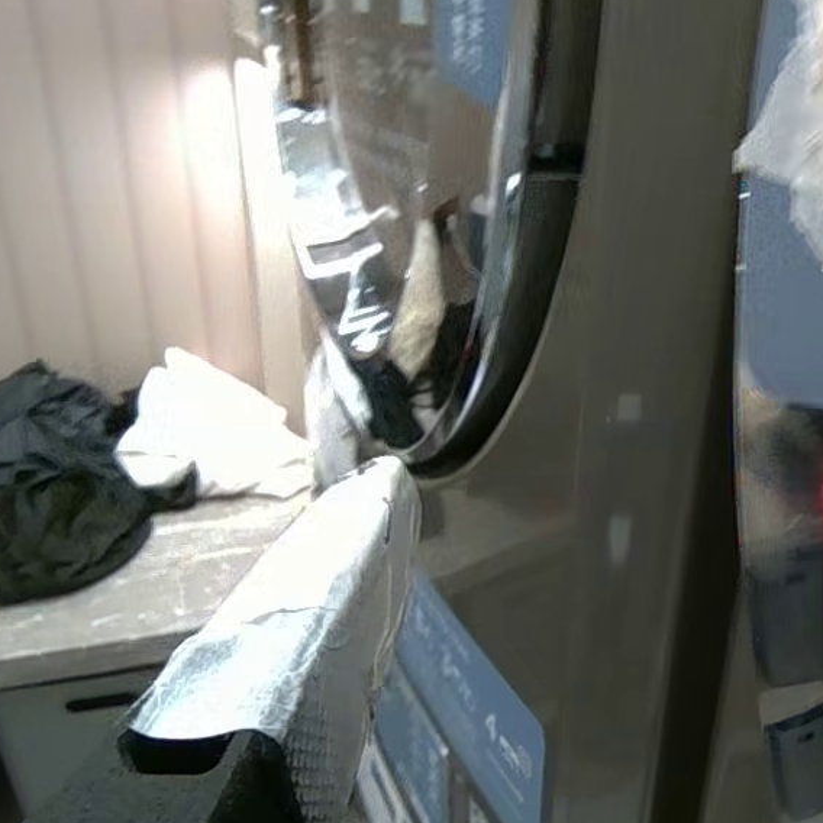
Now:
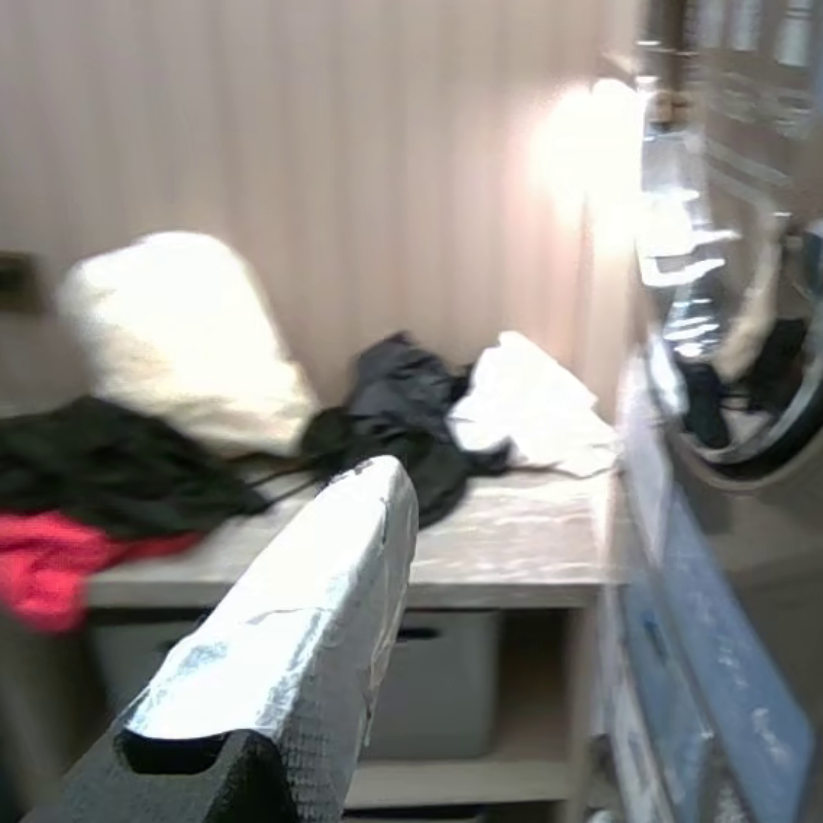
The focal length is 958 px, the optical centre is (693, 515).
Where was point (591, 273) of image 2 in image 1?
[257, 274]
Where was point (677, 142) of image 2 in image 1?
[318, 121]
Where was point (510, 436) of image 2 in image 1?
[194, 464]
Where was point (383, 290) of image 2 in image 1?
[3, 318]
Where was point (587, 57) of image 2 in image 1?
[218, 34]
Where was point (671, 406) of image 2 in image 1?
[356, 412]
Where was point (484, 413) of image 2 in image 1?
[157, 442]
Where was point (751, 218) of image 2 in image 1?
[404, 196]
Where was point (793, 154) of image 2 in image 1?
[425, 121]
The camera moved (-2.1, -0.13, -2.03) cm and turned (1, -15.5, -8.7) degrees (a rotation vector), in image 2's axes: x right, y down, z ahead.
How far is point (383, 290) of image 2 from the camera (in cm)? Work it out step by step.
Match in image 1: (3, 318)
Lens distortion: too large to triangulate
Depth ≈ 147.6 cm
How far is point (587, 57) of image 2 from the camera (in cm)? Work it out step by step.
Match in image 1: (218, 34)
Lens distortion: small
With the camera's turn undone = (218, 34) rotated by (-1, 15.5, 8.7) degrees = (578, 50)
Parallax in x = 578 - 587 = -9 px, too small to triangulate
Depth ≈ 139.2 cm
